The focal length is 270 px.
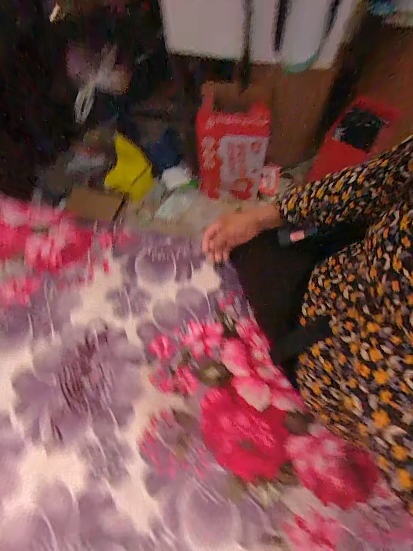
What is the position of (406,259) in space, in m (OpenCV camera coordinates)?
(0.179, -0.014, 0.241)

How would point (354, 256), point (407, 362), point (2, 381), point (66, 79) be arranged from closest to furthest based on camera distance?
point (407, 362), point (354, 256), point (2, 381), point (66, 79)

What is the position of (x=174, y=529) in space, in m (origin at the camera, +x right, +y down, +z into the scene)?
(-0.052, 0.408, 0.431)

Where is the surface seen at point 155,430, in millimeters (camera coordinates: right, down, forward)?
(-91, 276, 479)

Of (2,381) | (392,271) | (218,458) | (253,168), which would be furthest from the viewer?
(253,168)

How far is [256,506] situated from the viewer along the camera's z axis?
1.419ft

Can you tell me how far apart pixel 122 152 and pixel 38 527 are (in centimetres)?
109.3

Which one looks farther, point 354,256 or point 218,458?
point 218,458

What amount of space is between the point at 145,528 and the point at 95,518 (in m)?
0.082

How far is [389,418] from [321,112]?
3.252ft

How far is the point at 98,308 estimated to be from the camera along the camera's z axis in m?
0.565

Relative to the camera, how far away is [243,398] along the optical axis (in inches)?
19.54

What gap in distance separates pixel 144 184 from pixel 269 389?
41.01 inches

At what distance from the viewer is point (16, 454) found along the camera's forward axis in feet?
1.526

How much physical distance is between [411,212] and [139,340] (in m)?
0.476

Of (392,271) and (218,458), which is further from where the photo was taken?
(218,458)

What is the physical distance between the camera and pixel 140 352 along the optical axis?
531 mm

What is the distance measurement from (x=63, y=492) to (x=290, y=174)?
117.4 centimetres

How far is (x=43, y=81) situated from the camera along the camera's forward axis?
768mm

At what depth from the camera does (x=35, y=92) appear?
81.1 cm

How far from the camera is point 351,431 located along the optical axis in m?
0.371

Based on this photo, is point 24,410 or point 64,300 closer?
point 24,410

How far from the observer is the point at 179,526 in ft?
1.420
